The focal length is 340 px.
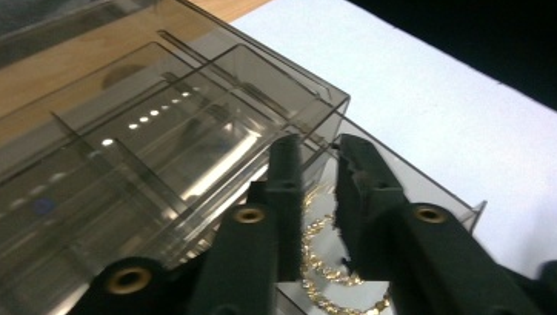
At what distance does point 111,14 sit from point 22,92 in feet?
0.193

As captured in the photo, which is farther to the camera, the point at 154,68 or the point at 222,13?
the point at 222,13

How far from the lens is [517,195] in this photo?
0.841 ft

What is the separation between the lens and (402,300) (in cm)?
7.0

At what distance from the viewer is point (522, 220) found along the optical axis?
0.801ft

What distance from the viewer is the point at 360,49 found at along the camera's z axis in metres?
0.342

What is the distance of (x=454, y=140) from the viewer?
28.2 centimetres

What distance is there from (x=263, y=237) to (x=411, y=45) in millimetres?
352

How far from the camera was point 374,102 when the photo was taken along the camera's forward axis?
0.984ft

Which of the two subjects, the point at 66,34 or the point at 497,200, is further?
the point at 497,200

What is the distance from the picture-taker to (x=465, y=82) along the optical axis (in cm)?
32.9

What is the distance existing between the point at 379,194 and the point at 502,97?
32.1cm

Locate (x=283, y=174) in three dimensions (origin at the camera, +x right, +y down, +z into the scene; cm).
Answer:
(0.1, 0.4, 8.7)

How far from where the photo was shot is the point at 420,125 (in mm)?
289

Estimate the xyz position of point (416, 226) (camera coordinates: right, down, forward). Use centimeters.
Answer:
(2.8, 1.4, 6.7)

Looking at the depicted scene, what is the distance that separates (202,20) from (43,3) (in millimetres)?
1504

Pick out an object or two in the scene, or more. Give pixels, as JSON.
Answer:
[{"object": "box", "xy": [153, 106]}, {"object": "chain", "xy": [333, 275]}]

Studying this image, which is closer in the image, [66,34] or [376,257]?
[376,257]
